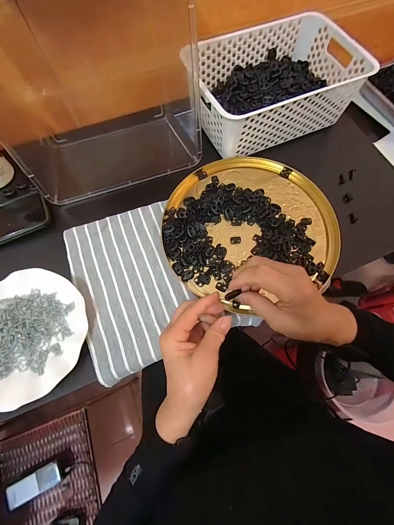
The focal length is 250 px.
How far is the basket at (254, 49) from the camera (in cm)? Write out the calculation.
Opposite edges: (200, 112), (378, 62)
Physical size: about 36.2 cm
Apparent size = sqrt((378 - 200)^2 + (112 - 62)^2) = 185 px
Distance from the camera = focal length * physical size / apparent size = 250 * 36.2 / 185 = 48.9 cm
